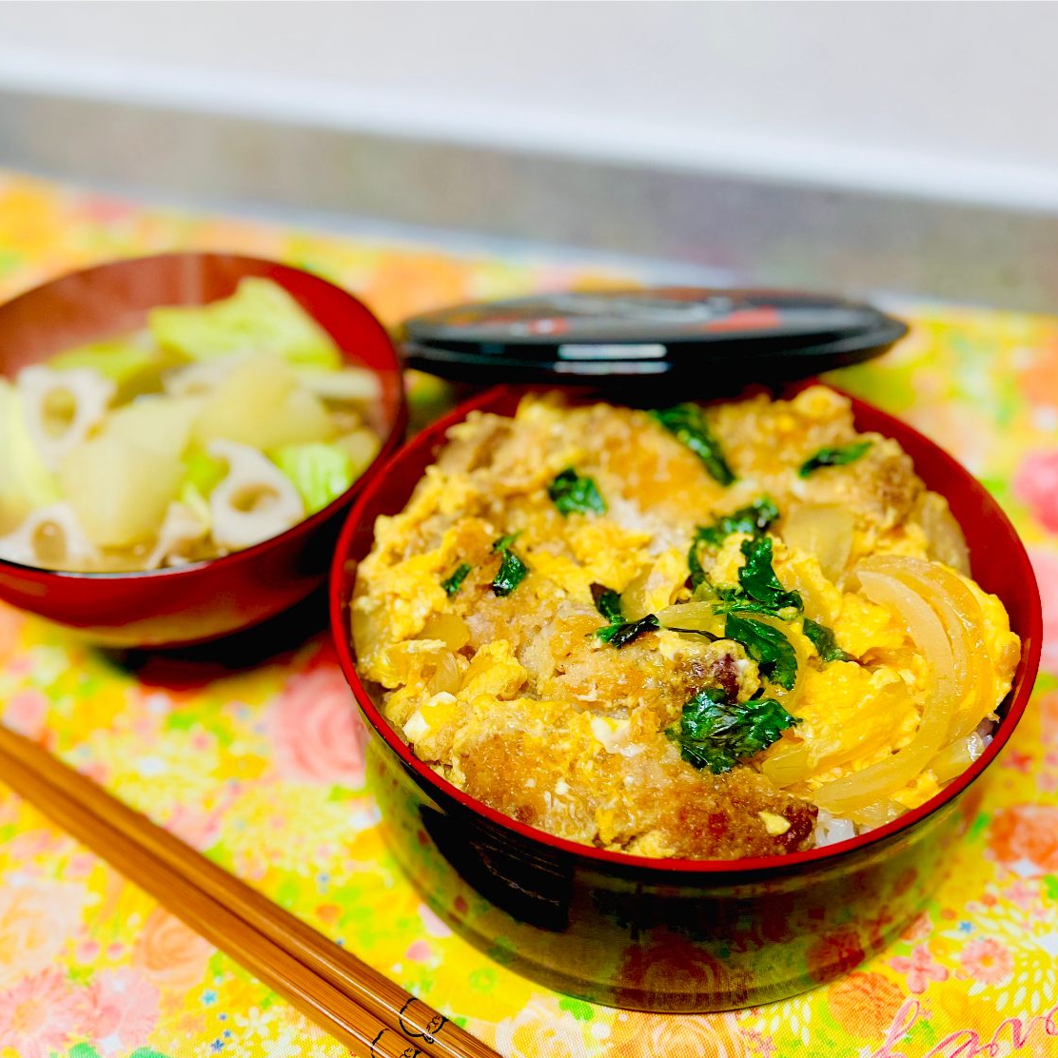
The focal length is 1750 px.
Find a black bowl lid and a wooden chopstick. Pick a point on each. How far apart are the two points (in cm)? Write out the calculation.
Black bowl lid: pixel (650, 340), depth ≈ 41.4 cm
Wooden chopstick: pixel (248, 907), depth ≈ 37.8 cm
Difference in the image plane ≈ 15.7 cm
Depth difference = 41.4 − 37.8 = 3.6 cm
Straight-line distance = √(difference in the image plane² + depth difference²) = √(15.7² + 3.6²) = 16.1 cm
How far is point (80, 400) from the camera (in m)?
0.45
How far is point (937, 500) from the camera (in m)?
0.40
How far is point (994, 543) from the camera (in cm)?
38.1
